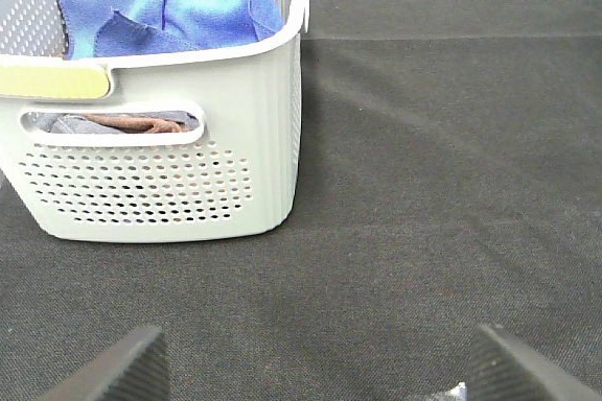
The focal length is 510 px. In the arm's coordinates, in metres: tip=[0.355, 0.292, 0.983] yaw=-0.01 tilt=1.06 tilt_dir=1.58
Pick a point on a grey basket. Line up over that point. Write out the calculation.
Grey basket: pixel (164, 178)
Where the gripper would land: below the image
Error right in the image ≈ -0.119 m
Error up in the image ≈ 0.229 m
Image right, in the arm's axes = (cos(yaw), sin(yaw)) = (cos(-0.01), sin(-0.01)) = (1.000, -0.010)
Image up, in the arm's axes = (-sin(yaw), cos(yaw)) = (0.010, 1.000)
Move = error right × image right + error up × image up = -0.119 × (1.000, -0.010) + 0.229 × (0.010, 1.000) = (-0.117, 0.230) m
Goal = tip + move = (0.355, 0.292) + (-0.117, 0.230) = (0.238, 0.522) m
Distance to move = √((-0.117)² + 0.230²) = 0.258 m
Already lined up (within 0.02 m)? 0.258 ≥ 0.02, so no
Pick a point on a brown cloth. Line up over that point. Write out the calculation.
Brown cloth: pixel (144, 124)
Where the gripper would land: below the image
Error right in the image ≈ -0.144 m
Error up in the image ≈ 0.282 m
Image right, in the arm's axes = (cos(yaw), sin(yaw)) = (cos(-0.01), sin(-0.01)) = (1.000, -0.010)
Image up, in the arm's axes = (-sin(yaw), cos(yaw)) = (0.010, 1.000)
Move = error right × image right + error up × image up = -0.144 × (1.000, -0.010) + 0.282 × (0.010, 1.000) = (-0.141, 0.283) m
Goal = tip + move = (0.355, 0.292) + (-0.141, 0.283) = (0.214, 0.575) m
Distance to move = √((-0.141)² + 0.283²) = 0.316 m
Already lined up (within 0.02 m)? 0.316 ≥ 0.02, so no
